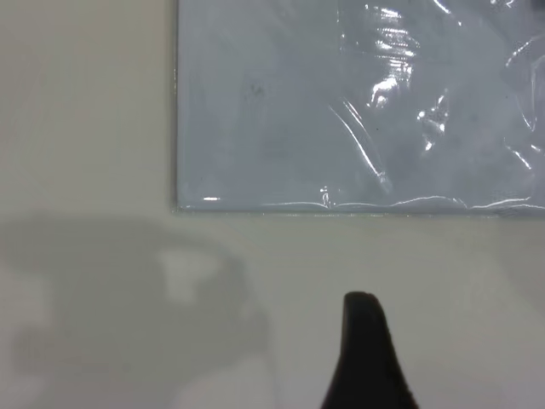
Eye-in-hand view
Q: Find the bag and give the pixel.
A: 341,103
